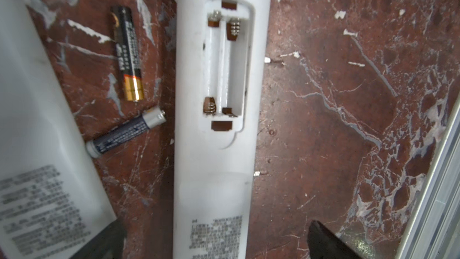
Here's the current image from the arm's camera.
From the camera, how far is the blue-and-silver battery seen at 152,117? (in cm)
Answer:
10.4cm
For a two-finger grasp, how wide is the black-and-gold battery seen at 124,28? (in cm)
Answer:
1.0cm
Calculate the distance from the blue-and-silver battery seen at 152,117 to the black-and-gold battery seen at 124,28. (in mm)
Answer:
43mm
